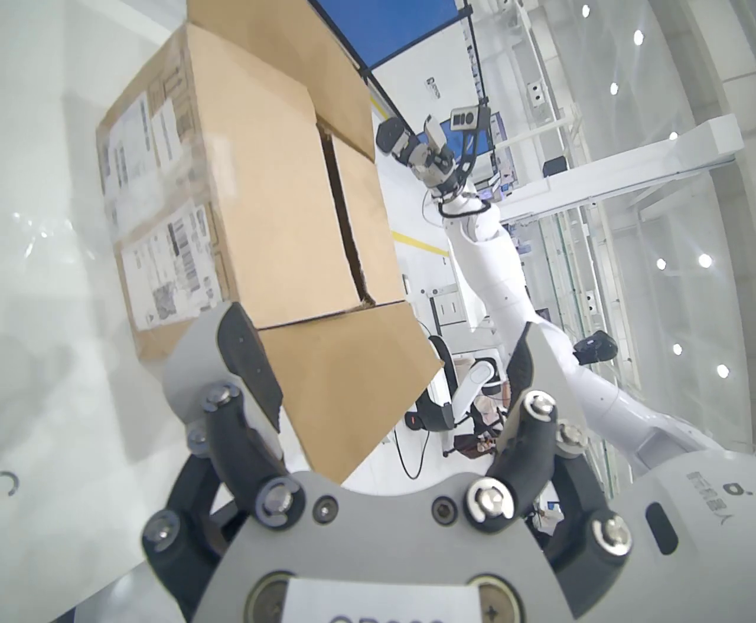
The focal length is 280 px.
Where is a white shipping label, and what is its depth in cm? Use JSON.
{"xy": [172, 279], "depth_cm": 21.3}
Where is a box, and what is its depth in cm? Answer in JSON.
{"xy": [229, 195], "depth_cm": 19.1}
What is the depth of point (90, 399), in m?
0.221
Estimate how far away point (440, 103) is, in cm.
347.5
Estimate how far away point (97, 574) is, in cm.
19.3
